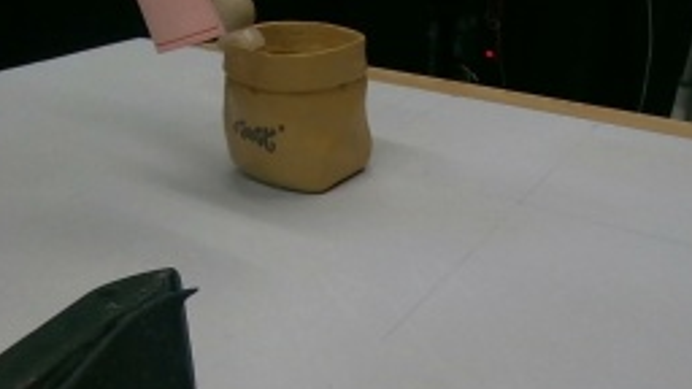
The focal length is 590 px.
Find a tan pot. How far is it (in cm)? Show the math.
Position in the image: (295, 104)
Endpoints: (225, 110), (363, 103)
Size in pixels = √((363 - 225)² + (110 - 103)²) = 138 px
Actual size ≈ 7.6 cm
Depth = focal length × actual size / size in pixels = 590 × 7.6 / 138 = 32.5 cm
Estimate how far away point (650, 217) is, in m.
0.31
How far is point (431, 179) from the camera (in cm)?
34.7
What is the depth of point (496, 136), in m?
0.41
